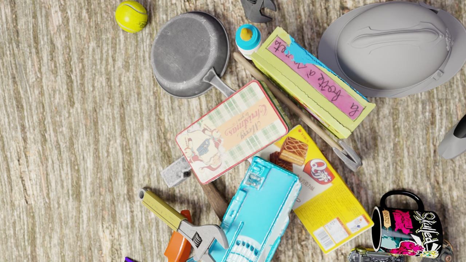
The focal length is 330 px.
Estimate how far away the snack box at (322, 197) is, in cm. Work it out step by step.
Opposite edges: (279, 139), (351, 239)
Actual span parallel to the image plane ≈ 24.0 cm
Apparent span = √((351 − 279)² + (239 − 139)²) = 123 px
Depth = focal length × actual span / apparent span = 330 × 24.0 / 123 = 64.4 cm
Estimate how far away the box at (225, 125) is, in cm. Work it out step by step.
Opposite edges: (186, 160), (277, 102)
Actual span parallel to the image plane ≈ 19.9 cm
Apparent span = √((277 − 186)² + (160 − 102)²) = 108 px
Depth = focal length × actual span / apparent span = 330 × 19.9 / 108 = 60.8 cm
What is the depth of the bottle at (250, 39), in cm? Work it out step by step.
Opposite edges: (248, 24), (248, 59)
Actual span parallel to the image plane ≈ 6.7 cm
Apparent span = 59 − 24 = 35 px
Depth = focal length × actual span / apparent span = 330 × 6.7 / 35 = 63.2 cm
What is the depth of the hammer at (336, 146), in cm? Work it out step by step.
Opposite edges: (237, 52), (359, 168)
Actual span parallel to the image plane ≈ 32.7 cm
Apparent span = √((359 − 237)² + (168 − 52)²) = 168 px
Depth = focal length × actual span / apparent span = 330 × 32.7 / 168 = 64.2 cm
